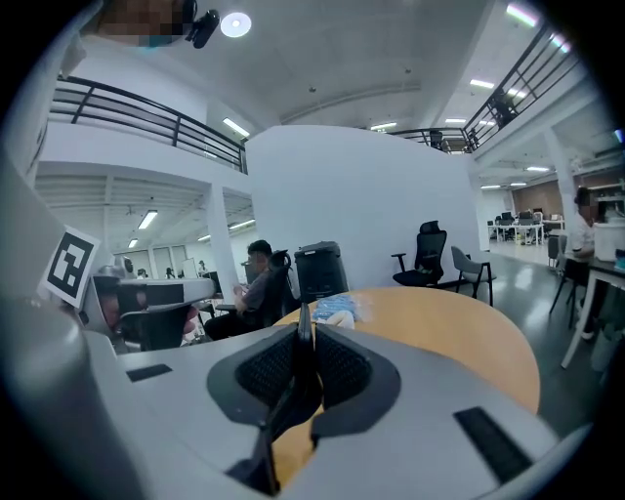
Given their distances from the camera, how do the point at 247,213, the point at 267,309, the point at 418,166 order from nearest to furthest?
the point at 267,309
the point at 418,166
the point at 247,213

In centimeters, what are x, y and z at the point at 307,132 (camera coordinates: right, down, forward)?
(-7.2, -210.3, 218.9)

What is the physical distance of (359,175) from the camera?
81.06 inches

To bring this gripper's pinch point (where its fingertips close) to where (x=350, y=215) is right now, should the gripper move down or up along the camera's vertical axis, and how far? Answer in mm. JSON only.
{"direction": "up", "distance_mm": 602}

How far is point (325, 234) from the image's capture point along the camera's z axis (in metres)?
2.297

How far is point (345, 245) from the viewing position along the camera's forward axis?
7.329ft

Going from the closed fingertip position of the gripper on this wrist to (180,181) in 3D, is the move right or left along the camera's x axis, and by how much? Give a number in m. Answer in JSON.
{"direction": "left", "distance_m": 1.810}

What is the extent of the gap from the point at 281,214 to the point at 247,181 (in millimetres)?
1041

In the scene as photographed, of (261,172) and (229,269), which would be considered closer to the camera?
(229,269)

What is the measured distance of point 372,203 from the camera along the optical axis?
206.6 cm

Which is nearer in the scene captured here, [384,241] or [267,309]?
[267,309]

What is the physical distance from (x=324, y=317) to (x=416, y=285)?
1.547 m

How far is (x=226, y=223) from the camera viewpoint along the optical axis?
2.088m

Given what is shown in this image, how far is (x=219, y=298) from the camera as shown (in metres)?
2.428

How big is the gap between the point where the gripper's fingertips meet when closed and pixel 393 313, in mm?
632

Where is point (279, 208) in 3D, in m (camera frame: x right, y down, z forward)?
(-0.546, -0.746, 2.477)

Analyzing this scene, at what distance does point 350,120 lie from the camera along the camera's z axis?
4692 mm

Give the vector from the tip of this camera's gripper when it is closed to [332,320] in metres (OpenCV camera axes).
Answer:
(0.087, 0.208, 0.415)

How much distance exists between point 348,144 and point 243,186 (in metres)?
1.980

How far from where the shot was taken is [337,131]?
2057 millimetres

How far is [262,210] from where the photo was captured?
259.5 cm

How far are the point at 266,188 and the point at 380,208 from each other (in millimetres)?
1985

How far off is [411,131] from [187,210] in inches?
235.05

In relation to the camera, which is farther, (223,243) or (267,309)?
(223,243)

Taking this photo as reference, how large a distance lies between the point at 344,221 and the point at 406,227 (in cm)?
96.2

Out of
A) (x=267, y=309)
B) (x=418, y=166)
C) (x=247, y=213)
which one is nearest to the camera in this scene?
(x=267, y=309)

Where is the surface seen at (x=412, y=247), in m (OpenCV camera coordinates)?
(1.539, -0.058, 1.984)
